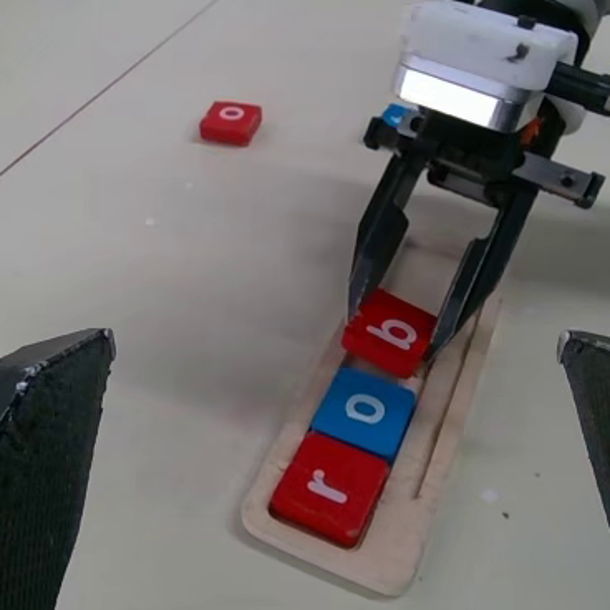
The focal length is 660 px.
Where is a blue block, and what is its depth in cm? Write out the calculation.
Pixel: (365, 410)
Opposite edges: (326, 395), (405, 427)
Span in pixels = sqrt((405 - 326)^2 + (427 - 395)^2) = 85 px
True span: about 3.0 cm
Depth = focal length * true span / span in pixels = 660 * 3.0 / 85 = 23.3 cm
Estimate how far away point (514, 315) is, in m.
0.277
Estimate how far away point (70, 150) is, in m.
0.358
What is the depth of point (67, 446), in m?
0.081
